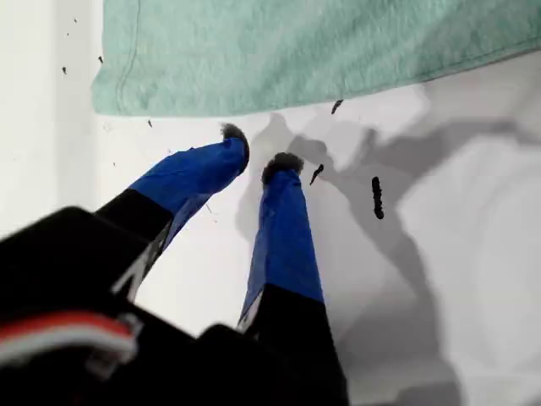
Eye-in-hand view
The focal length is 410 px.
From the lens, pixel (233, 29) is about 179 mm away.
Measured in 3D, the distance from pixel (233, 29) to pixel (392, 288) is 130 mm.
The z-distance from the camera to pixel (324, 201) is 183 mm.
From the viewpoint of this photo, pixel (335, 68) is 166 mm away.
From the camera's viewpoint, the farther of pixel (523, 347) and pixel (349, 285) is pixel (349, 285).
